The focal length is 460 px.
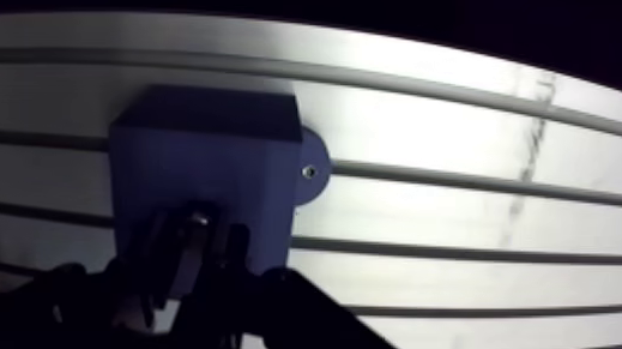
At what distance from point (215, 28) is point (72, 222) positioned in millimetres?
149

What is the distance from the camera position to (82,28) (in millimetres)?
208

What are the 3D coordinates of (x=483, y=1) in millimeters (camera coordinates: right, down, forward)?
(93, -92, 221)

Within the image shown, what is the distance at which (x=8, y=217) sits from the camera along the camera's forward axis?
250 mm

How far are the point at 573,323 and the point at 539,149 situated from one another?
0.17m

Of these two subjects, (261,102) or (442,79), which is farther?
(442,79)

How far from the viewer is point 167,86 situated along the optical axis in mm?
219

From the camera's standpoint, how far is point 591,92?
24.1cm

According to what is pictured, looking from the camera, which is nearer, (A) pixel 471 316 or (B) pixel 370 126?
(B) pixel 370 126

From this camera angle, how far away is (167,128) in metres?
0.17

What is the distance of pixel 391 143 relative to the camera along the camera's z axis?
0.25 meters

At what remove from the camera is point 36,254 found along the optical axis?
0.861 ft

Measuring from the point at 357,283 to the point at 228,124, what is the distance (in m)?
0.15

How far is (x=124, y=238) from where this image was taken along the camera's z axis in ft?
0.58

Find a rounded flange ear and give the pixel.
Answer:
[308, 172]

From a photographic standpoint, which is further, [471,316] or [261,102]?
[471,316]

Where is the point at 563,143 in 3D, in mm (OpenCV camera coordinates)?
(157, -20, 254)

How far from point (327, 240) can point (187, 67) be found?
130 millimetres
